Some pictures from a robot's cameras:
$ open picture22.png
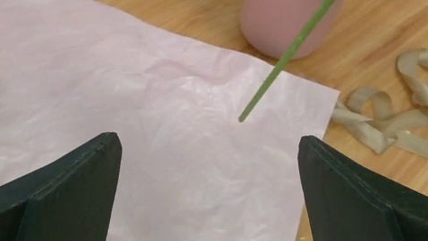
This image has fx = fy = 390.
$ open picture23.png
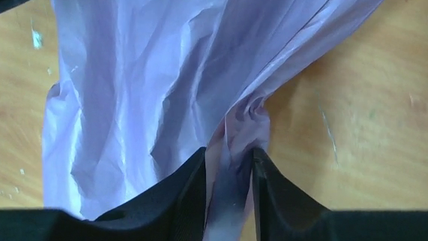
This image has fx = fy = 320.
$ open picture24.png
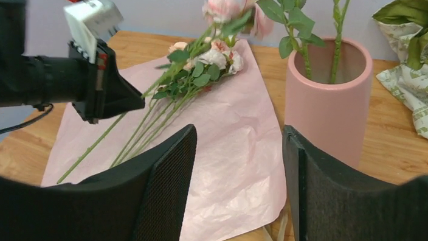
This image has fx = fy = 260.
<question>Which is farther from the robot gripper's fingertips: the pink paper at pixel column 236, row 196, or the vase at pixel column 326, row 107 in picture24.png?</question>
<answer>pink paper</answer>
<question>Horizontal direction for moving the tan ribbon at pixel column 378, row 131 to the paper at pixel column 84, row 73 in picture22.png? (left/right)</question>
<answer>left</answer>
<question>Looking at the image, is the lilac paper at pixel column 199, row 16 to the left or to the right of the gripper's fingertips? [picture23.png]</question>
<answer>left</answer>
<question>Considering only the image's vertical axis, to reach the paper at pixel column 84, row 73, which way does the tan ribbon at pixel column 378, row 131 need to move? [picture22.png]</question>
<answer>up</answer>
